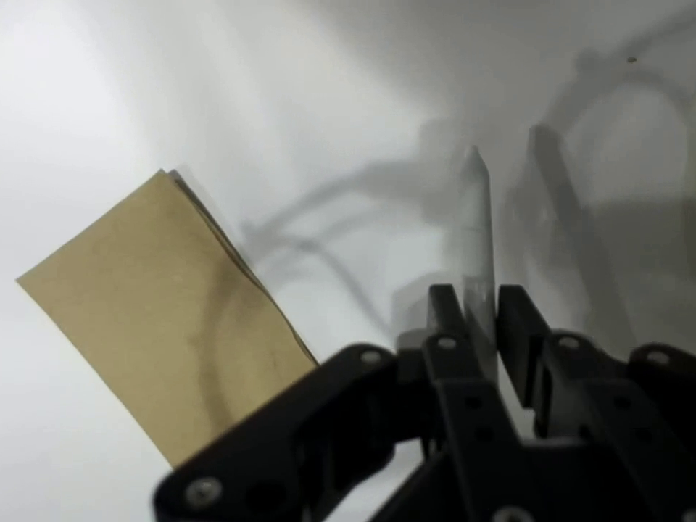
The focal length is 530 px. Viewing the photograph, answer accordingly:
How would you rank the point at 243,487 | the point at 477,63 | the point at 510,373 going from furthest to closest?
the point at 477,63
the point at 510,373
the point at 243,487

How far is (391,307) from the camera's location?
248mm

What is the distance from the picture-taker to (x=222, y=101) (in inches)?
9.14

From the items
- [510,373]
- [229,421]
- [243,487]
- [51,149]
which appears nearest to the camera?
[243,487]

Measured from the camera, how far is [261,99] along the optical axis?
0.752 ft

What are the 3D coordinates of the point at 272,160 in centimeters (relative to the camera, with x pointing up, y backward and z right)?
(4.4, -23.6, -3.3)

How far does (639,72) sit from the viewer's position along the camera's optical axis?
7.99 inches

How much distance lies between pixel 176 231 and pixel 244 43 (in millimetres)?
90

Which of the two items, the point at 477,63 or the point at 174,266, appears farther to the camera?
the point at 174,266

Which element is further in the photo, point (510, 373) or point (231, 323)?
point (231, 323)

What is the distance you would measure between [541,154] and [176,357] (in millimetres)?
199

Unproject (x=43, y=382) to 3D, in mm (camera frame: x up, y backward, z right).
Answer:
(-65, -292, -161)

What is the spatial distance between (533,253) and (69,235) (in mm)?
217

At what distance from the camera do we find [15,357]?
11.40 inches

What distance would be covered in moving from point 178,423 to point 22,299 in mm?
100

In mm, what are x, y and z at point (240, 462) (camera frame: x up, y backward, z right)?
(-34, -90, -18)

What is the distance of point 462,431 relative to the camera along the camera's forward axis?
89mm

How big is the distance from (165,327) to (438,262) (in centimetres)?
13.9

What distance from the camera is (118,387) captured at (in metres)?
0.284

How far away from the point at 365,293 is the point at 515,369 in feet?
0.356

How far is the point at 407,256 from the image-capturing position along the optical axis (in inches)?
9.42

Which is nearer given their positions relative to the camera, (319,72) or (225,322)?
(319,72)

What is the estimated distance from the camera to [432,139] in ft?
0.731
